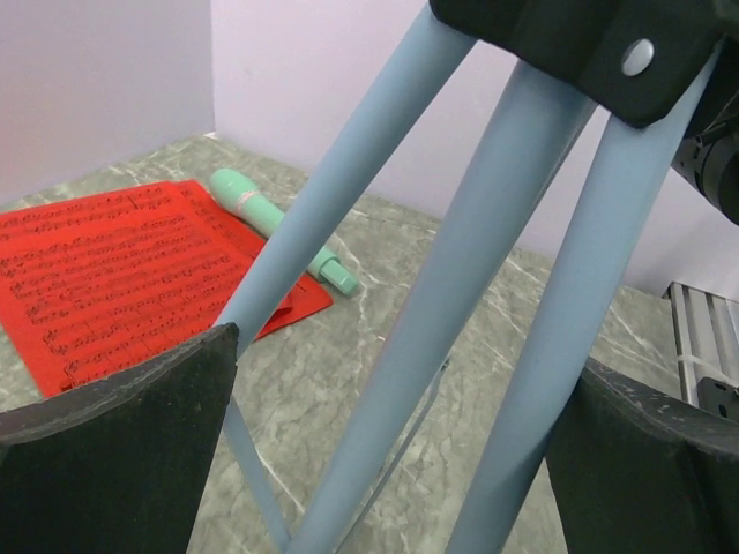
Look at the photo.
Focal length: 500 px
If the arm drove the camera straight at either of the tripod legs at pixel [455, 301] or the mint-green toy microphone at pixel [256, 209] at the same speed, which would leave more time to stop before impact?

The mint-green toy microphone.

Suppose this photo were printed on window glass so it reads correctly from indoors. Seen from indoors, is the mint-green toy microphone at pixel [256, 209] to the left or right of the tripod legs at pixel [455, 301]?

Left.

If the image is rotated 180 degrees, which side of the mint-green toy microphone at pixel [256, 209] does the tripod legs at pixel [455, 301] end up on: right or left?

Left.

